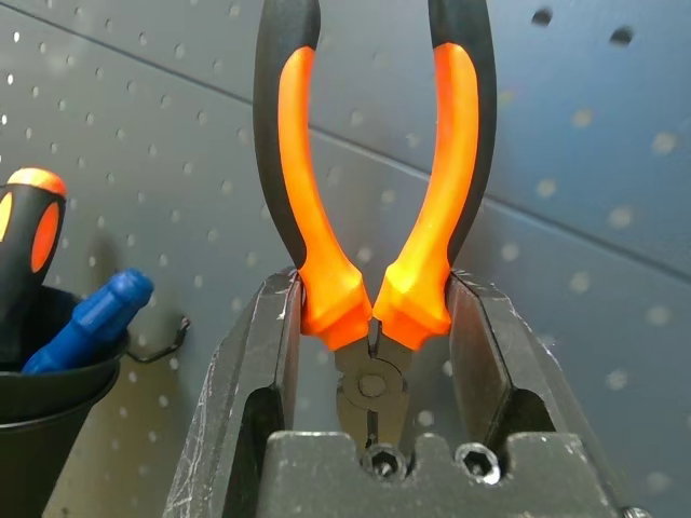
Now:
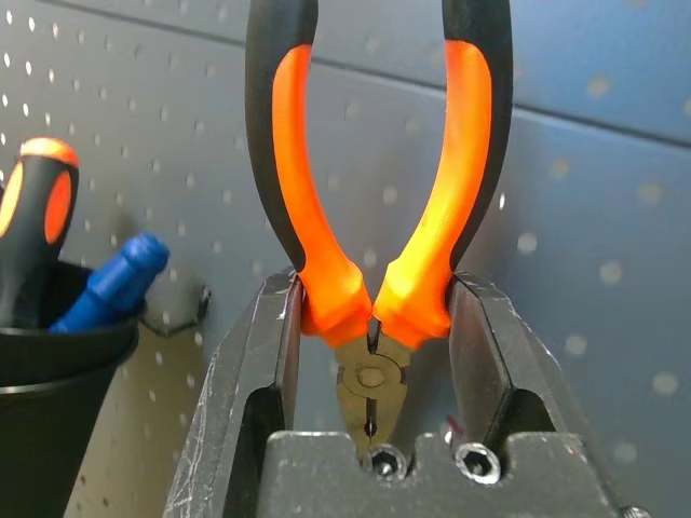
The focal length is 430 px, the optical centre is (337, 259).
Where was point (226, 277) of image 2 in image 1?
[204, 309]
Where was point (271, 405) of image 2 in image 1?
on the gripper
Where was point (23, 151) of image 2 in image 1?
[11, 181]
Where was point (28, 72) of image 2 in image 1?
[11, 87]
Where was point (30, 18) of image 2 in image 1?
[16, 33]
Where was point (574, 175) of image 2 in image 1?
[523, 253]
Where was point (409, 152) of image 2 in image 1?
[383, 216]
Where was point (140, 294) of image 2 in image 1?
[124, 326]
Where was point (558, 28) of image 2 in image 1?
[516, 127]
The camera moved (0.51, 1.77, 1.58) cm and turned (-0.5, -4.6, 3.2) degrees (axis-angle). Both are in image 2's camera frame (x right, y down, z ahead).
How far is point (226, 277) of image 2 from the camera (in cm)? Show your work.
Same point in image 1: (204, 309)
Lens distortion: small
With the camera's turn undone = (204, 309) rotated by (0.5, 4.6, -3.2) degrees = (244, 310)
Disparity in y = 310 - 277 = 33 px
Pixels from centre = 310 - 259 = 51 px
Depth = (focal length × move down - pixels from centre × move ahead) / disparity = (430 × 1.77 - 51 × 1.58) / 33 = (761.1 - 80.58) / 33 = 680.52 / 33 = 20.6 cm
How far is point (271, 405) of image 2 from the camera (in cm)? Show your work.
Same point in image 1: it moves with the camera, so can't triangulate
Estimated depth ≈ 8.9 cm
